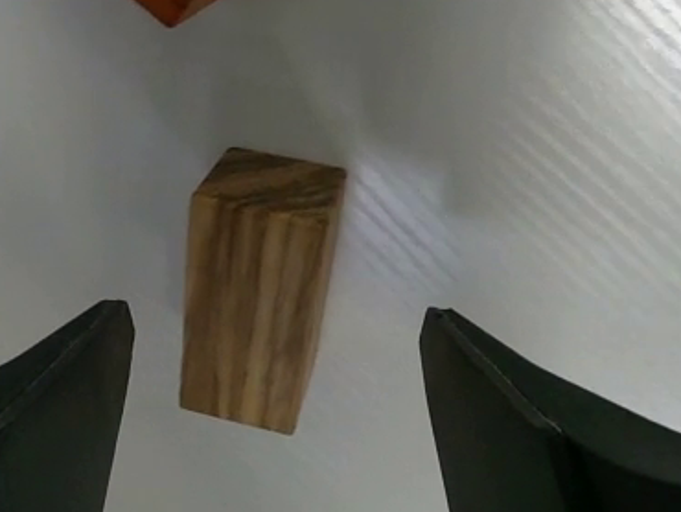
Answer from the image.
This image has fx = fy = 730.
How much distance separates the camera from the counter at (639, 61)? roughly 5.9 inches
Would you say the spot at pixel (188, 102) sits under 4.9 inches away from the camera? no
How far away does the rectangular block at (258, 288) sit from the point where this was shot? roughly 6.2 inches
